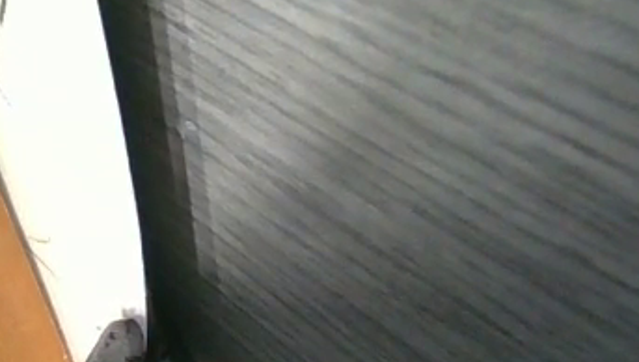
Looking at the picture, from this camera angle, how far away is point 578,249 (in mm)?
61

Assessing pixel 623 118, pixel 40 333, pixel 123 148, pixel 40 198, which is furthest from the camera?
pixel 40 333

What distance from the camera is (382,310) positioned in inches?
3.35

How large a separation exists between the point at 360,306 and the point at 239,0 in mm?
35

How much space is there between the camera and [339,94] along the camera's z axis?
7.0 centimetres

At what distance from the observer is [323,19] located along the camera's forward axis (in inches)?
2.59

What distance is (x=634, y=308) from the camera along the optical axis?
0.199ft

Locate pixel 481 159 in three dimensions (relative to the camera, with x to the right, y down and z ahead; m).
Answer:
(0.011, -0.001, 0.063)

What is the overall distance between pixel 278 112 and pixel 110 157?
0.04 metres

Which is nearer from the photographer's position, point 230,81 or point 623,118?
point 623,118

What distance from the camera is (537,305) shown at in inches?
2.67

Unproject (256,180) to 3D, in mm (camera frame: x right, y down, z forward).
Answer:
(-7, 0, 88)

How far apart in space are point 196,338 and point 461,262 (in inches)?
2.92

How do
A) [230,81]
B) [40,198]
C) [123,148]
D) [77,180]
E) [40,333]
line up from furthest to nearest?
1. [40,333]
2. [40,198]
3. [77,180]
4. [123,148]
5. [230,81]

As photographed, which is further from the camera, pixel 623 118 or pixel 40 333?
pixel 40 333

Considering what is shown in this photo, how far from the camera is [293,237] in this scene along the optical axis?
0.295ft

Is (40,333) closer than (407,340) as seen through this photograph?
No

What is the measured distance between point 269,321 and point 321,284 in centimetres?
1.9

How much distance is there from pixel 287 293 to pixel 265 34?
0.124 feet

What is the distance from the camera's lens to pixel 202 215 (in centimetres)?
10.4

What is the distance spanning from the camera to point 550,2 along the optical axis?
0.05m

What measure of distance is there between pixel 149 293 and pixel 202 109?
53mm

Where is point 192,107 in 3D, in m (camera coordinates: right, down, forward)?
(-0.014, -0.008, 0.089)
